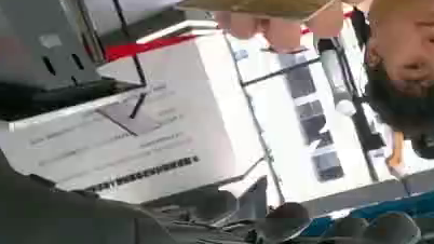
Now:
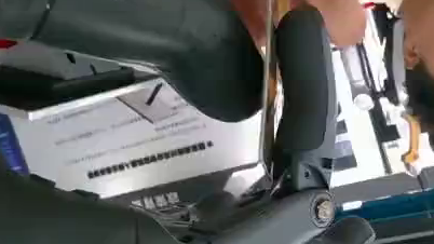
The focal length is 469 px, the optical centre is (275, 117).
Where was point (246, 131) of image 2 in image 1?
[231, 145]
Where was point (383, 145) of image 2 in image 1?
[369, 153]
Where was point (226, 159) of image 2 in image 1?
[212, 173]
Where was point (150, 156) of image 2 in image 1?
[135, 173]
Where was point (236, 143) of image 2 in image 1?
[222, 157]
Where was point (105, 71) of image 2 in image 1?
[86, 82]
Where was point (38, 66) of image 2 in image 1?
[19, 78]
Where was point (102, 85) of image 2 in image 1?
[83, 96]
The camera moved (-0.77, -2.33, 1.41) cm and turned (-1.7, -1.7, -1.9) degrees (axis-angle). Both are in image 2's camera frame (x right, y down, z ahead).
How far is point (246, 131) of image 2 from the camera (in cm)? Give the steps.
In image 1: (231, 145)
Lens distortion: small
Without the rotation = (231, 145) rotated by (1.7, 1.7, 1.9) degrees = (244, 130)
Parallax in x = 244 − 246 = -2 px, too small to triangulate
Depth ≈ 526.8 cm
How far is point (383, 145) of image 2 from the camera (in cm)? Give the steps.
In image 1: (369, 153)
Lens distortion: small
Without the rotation = (369, 153) rotated by (1.7, 1.7, 1.9) degrees = (382, 143)
Parallax in y = 143 − 145 = -2 px, too small to triangulate
Depth ≈ 562.4 cm
